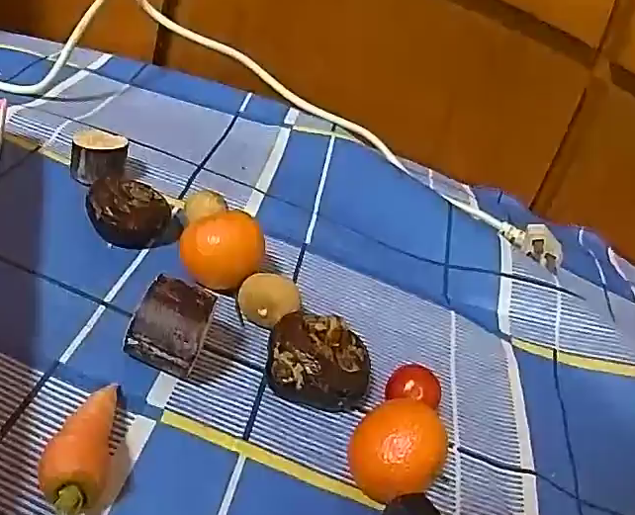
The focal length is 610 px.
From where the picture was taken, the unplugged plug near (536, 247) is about 45 centimeters away.
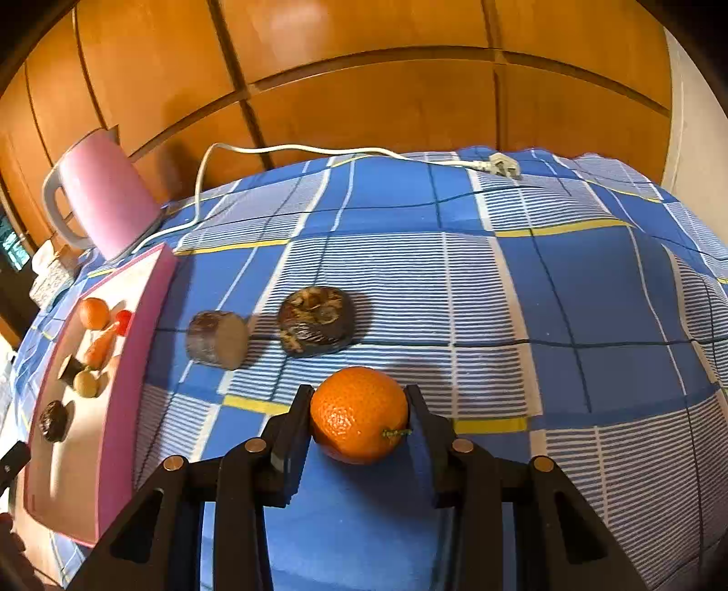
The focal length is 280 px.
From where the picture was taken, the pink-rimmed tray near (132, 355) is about 16 centimeters away.
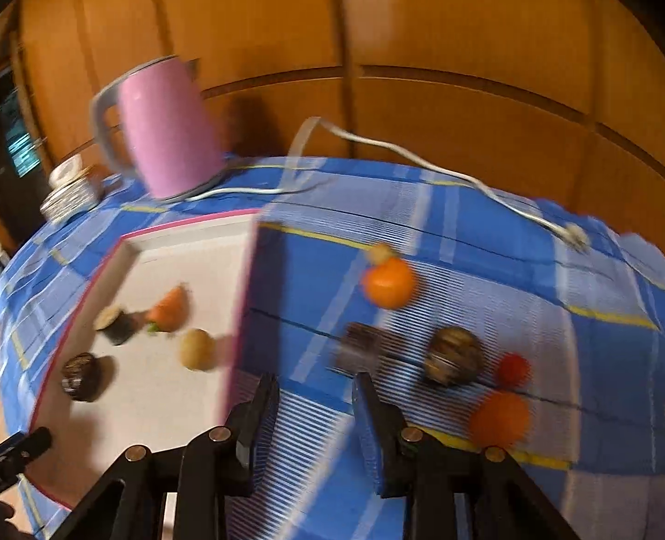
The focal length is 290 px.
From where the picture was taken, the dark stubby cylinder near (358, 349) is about 16 centimeters away.
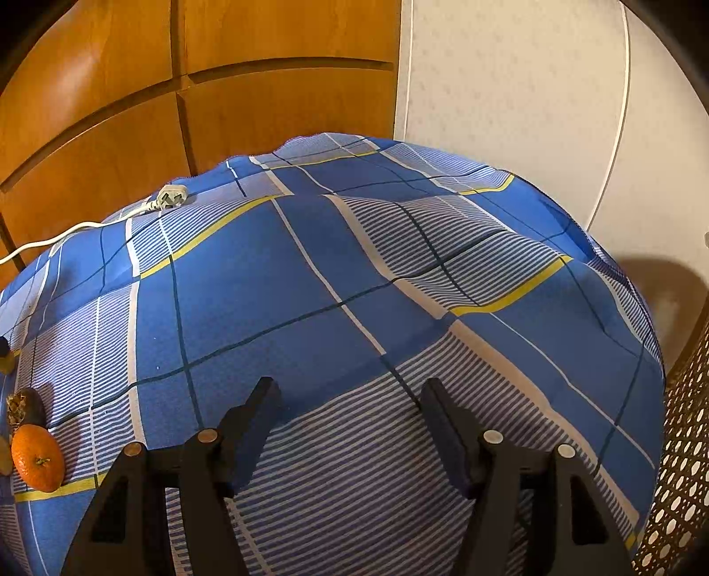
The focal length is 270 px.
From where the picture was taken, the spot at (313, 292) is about 17 centimeters away.
